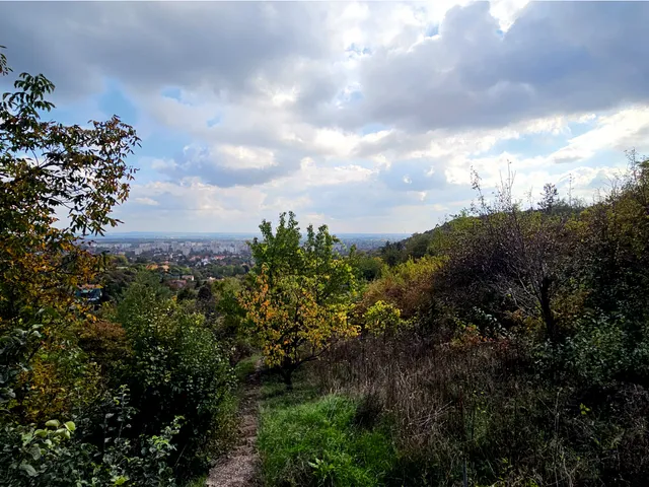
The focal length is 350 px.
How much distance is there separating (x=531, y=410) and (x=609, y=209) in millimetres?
6643

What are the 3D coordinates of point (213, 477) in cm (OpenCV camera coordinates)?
(-146, 308, 459)

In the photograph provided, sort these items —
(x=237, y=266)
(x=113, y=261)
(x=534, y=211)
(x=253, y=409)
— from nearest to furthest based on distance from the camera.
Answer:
(x=113, y=261), (x=253, y=409), (x=534, y=211), (x=237, y=266)

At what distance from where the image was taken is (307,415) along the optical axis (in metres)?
5.32

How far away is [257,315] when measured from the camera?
8.10 m

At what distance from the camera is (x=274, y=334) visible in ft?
26.2

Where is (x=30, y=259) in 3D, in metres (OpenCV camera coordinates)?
(-3.14, 0.17, 3.72)

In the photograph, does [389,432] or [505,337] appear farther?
[505,337]

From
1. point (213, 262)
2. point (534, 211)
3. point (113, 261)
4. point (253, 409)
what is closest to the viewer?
point (113, 261)

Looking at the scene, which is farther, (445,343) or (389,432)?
(445,343)

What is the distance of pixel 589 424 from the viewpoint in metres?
3.82

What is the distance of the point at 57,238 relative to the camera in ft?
11.8

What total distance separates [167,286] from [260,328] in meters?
17.3

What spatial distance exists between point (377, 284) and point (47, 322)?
1414 cm

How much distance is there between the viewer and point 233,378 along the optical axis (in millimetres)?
5766

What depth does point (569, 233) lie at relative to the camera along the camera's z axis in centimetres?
966

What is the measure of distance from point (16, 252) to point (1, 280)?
1.47 ft

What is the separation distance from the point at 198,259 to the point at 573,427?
8108cm

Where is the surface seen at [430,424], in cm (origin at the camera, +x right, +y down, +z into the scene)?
(133, 227, 437)

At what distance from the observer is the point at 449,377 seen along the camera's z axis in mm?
5527

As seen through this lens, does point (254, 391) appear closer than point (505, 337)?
No

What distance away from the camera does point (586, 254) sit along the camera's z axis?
8.38m

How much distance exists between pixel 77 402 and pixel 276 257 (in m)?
6.91
